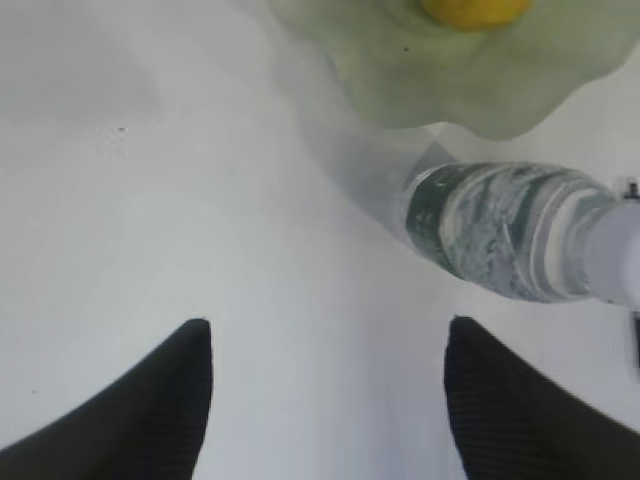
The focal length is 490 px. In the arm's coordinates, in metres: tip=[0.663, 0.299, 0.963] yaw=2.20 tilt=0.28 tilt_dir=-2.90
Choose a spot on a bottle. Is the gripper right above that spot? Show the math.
Bottle: pixel (534, 232)
Going straight down, the gripper lands at: (293, 243)
Error right in the picture ≈ 0.079 m
Error up in the picture ≈ 0.023 m
Picture right, in the arm's axes = (cos(yaw), sin(yaw)) = (cos(2.20), sin(2.20)) = (-0.589, 0.808)
Picture up, in the arm's axes = (-sin(yaw), cos(yaw)) = (-0.808, -0.589)
Move = error right · picture right + error up · picture up = 0.079 · (-0.589, 0.808) + 0.023 · (-0.808, -0.589) = (-0.065, 0.050) m
Target = tip + move = (0.663, 0.299) + (-0.065, 0.050) = (0.598, 0.349) m
Distance to move = √((-0.065)² + 0.050²) = 0.082 m
Lined up (within 0.02 m)? 0.082 ≥ 0.02, so no
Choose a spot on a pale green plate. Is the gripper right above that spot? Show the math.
Pale green plate: pixel (410, 72)
Going straight down, the gripper lands at: (293, 243)
Error right in the picture ≈ 0.070 m
Error up in the picture ≈ 0.104 m
Picture right, in the arm's axes = (cos(yaw), sin(yaw)) = (cos(2.20), sin(2.20)) = (-0.589, 0.808)
Picture up, in the arm's axes = (-sin(yaw), cos(yaw)) = (-0.808, -0.589)
Move = error right · picture right + error up · picture up = 0.070 · (-0.589, 0.808) + 0.104 · (-0.808, -0.589) = (-0.125, -0.005) m
Target = tip + move = (0.663, 0.299) + (-0.125, -0.005) = (0.538, 0.294) m
Distance to move = √((-0.125)² + (-0.005)²) = 0.125 m
Lined up (within 0.02 m)? 0.125 ≥ 0.02, so no
